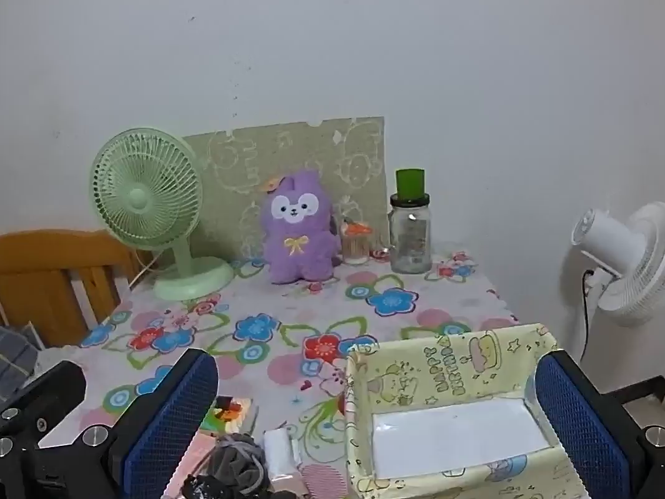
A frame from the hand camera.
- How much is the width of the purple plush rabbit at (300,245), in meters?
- Around 0.129 meters, I'd say.
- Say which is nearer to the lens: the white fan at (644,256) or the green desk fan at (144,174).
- The green desk fan is closer to the camera.
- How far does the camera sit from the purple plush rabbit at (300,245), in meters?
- It's about 0.695 meters away.
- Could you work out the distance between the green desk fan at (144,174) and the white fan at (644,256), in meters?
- Close to 0.959 meters.
